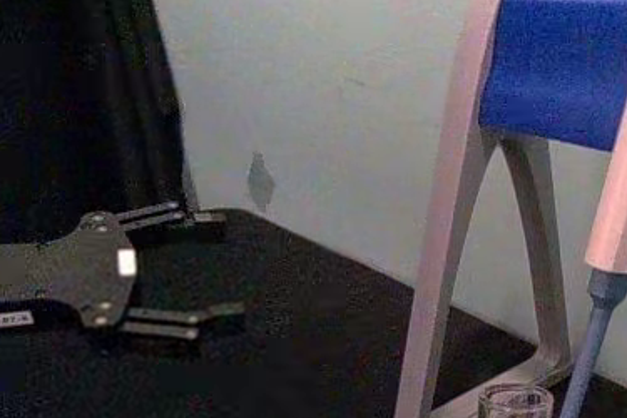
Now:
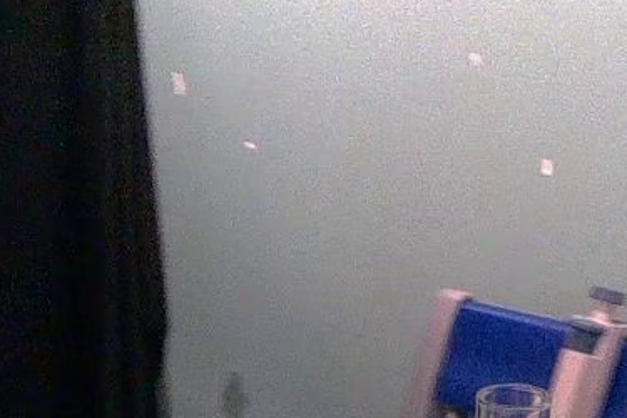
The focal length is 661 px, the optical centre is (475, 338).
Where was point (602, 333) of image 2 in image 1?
out of view
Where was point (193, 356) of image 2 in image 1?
[211, 137]
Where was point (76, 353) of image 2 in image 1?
[87, 138]
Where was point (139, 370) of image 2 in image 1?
[157, 156]
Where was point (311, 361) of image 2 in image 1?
[336, 125]
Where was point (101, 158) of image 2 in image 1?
out of view
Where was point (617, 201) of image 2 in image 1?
out of view
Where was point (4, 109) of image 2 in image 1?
out of view
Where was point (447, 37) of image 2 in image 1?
out of view
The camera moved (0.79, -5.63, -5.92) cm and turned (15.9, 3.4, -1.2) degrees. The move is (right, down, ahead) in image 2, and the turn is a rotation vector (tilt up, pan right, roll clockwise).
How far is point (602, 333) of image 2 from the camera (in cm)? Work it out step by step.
Same point in image 1: out of view, so can't triangulate
Depth by eye ~ 32.8 cm
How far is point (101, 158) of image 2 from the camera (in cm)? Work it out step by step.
Same point in image 1: out of view, so can't triangulate
Depth by eye ~ 90.3 cm
